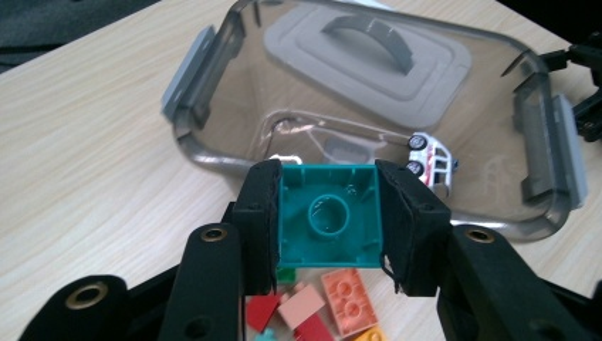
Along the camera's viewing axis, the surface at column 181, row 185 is 31 centimetres out.
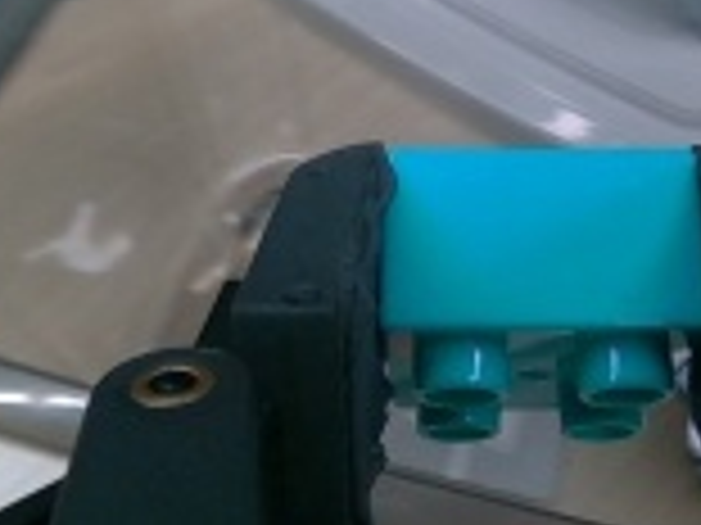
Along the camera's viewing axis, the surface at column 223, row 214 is 33 centimetres out.
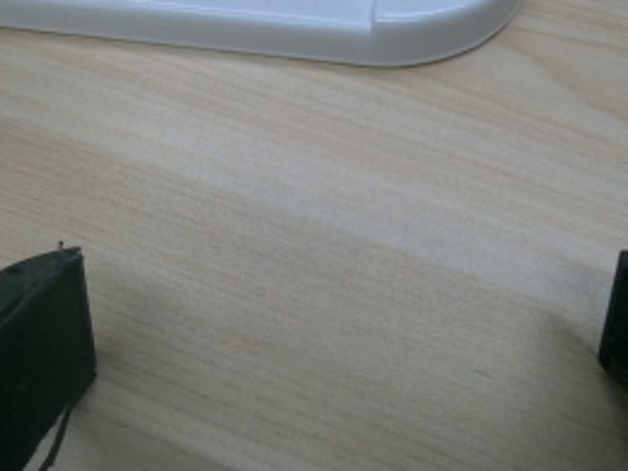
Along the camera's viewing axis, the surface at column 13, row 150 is 12 centimetres out.
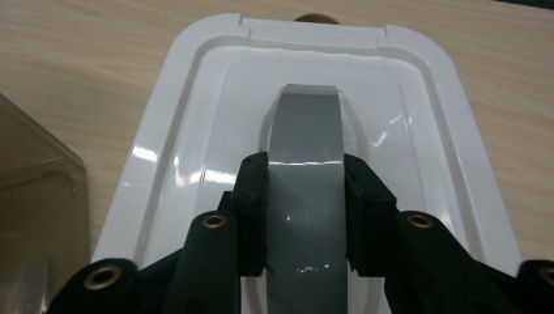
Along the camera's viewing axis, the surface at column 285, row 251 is 9 centimetres out.
